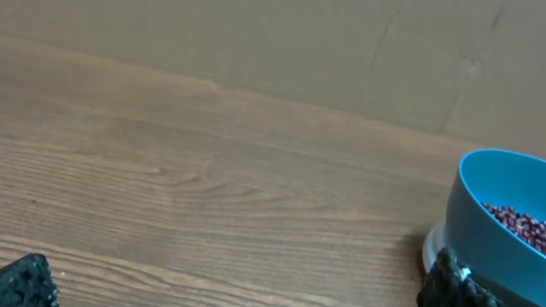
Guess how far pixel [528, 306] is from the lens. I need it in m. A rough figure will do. 0.07 m.
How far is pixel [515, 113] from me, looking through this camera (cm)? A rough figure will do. 64 cm.
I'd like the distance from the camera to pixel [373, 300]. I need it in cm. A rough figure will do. 32 cm.
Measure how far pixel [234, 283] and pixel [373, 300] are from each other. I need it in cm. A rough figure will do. 11 cm.
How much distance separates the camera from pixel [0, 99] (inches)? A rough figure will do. 17 in.
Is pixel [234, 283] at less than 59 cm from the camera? Yep.
